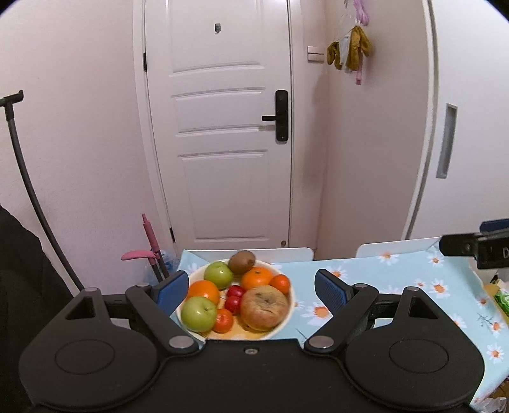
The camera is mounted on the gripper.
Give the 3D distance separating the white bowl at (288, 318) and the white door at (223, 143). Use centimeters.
Looks like 106.8 centimeters.

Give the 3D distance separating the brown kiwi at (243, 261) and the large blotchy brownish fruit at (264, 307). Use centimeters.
Looks like 10.4 centimeters.

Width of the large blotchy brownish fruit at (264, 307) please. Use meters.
It measures about 0.075 meters.

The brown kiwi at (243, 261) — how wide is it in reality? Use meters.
About 0.052 meters across.

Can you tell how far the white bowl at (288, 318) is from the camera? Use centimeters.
Roughly 33.9 centimeters from the viewpoint.

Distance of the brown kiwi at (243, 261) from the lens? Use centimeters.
40.6 centimeters.

